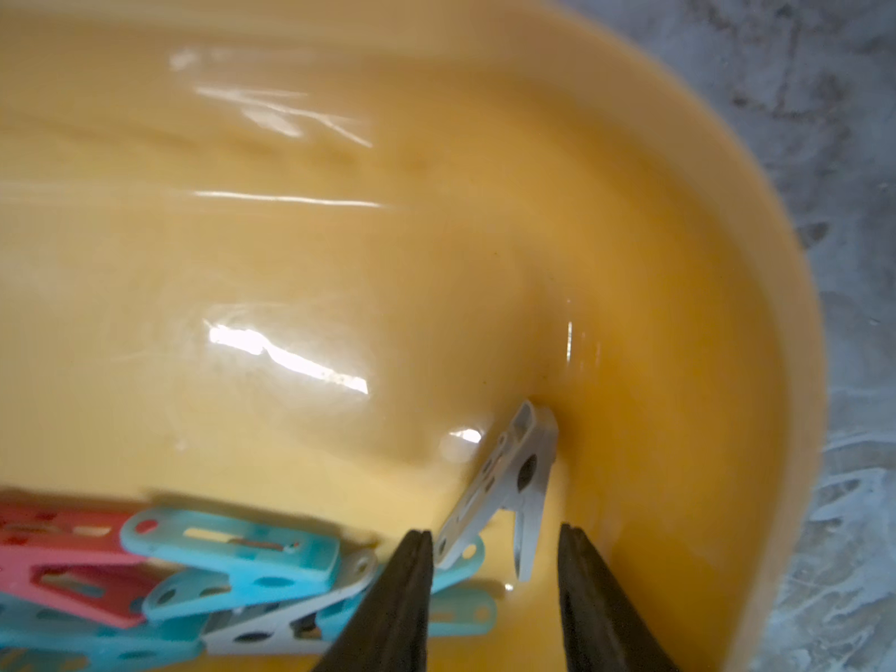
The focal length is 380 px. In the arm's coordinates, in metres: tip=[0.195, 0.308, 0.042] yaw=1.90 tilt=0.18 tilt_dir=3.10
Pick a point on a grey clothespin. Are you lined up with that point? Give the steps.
Grey clothespin: at (510, 484)
Where the gripper would land: (496, 508)
Gap right in the image: about 0.004 m
Gap up in the image: about 0.008 m
Image right, in the arm's axes = (cos(yaw), sin(yaw)) = (cos(1.90), sin(1.90)) = (-0.323, 0.946)
Image up, in the arm's axes = (-sin(yaw), cos(yaw)) = (-0.946, -0.323)
Move = gap right * image right + gap up * image up = 0.004 * (-0.323, 0.946) + 0.008 * (-0.946, -0.323) = (-0.009, 0.001) m
Goal = tip + move = (0.195, 0.308) + (-0.009, 0.001) = (0.186, 0.309) m
Length of the move = sqrt((-0.009)^2 + 0.001^2) = 0.009 m
Lined up (within 0.02 m)? 0.009 < 0.02, so yes
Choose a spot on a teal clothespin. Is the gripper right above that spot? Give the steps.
Teal clothespin: at (256, 563)
Where the gripper would land: (496, 508)
Gap right in the image: about -0.069 m
Gap up in the image: about -0.013 m
Image right, in the arm's axes = (cos(yaw), sin(yaw)) = (cos(1.90), sin(1.90)) = (-0.323, 0.946)
Image up, in the arm's axes = (-sin(yaw), cos(yaw)) = (-0.946, -0.323)
Move = gap right * image right + gap up * image up = -0.069 * (-0.323, 0.946) + (-0.013) * (-0.946, -0.323) = (0.035, -0.061) m
Goal = tip + move = (0.195, 0.308) + (0.035, -0.061) = (0.230, 0.247) m
Length of the move = sqrt(0.035^2 + (-0.061)^2) = 0.070 m
Lined up (within 0.02 m)? 0.070 >= 0.02, so no
